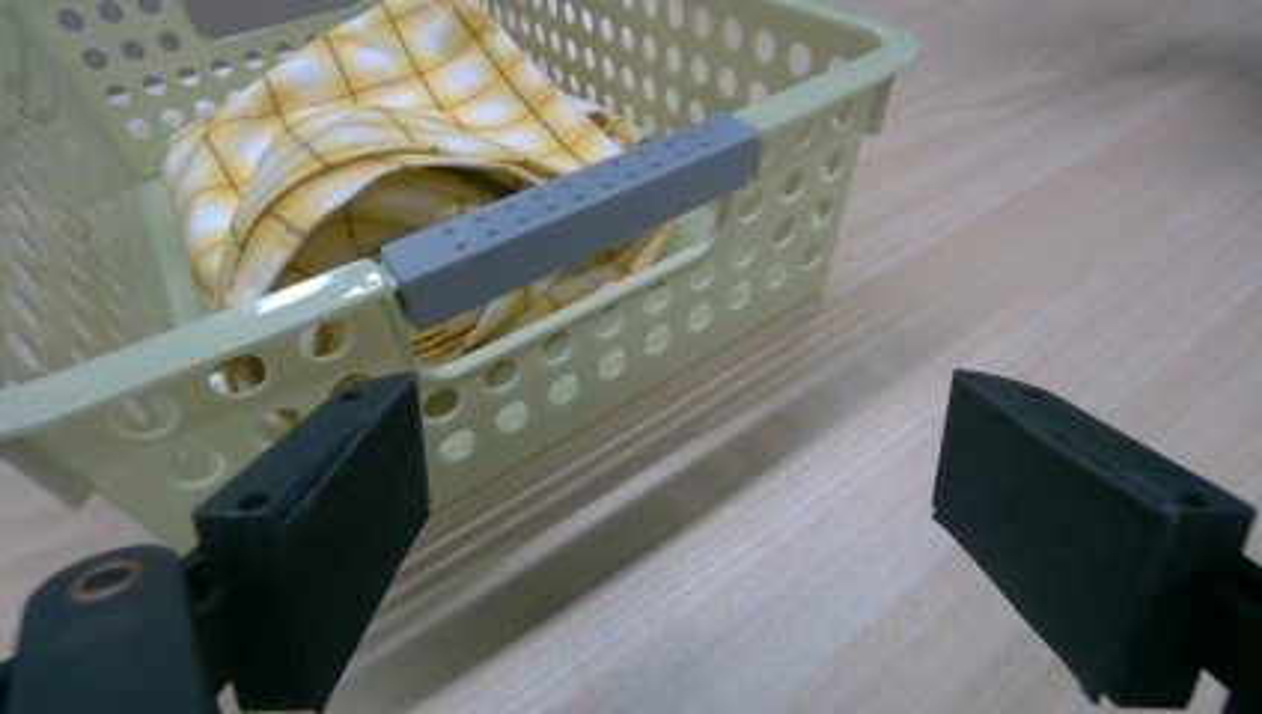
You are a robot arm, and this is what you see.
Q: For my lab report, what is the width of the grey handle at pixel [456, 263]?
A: 0.015m
